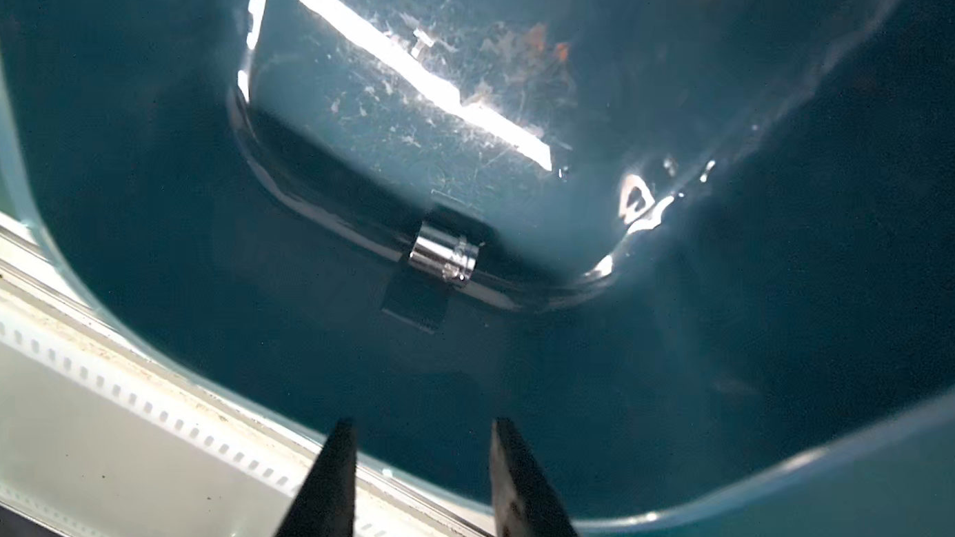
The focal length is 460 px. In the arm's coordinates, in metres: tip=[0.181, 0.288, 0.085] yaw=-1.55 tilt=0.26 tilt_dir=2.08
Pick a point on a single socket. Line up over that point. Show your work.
Single socket: at (443, 258)
Going straight down, the gripper lands at: (459, 251)
Offset right in the image ~ -0.005 m
Offset up in the image ~ -0.003 m
Image right, in the arm's axes = (cos(yaw), sin(yaw)) = (cos(-1.55), sin(-1.55)) = (0.021, -1.000)
Image up, in the arm's axes = (-sin(yaw), cos(yaw)) = (1.000, 0.021)
Move = offset right * image right + offset up * image up = -0.005 * (0.021, -1.000) + (-0.003) * (1.000, 0.021) = (-0.003, 0.005) m
New position = tip + move = (0.181, 0.288) + (-0.003, 0.005) = (0.178, 0.293) m
Distance to move = sqrt((-0.003)**2 + 0.005**2) = 0.006 m
Already lined up (within 0.02 m)? 0.006 < 0.02, so yes
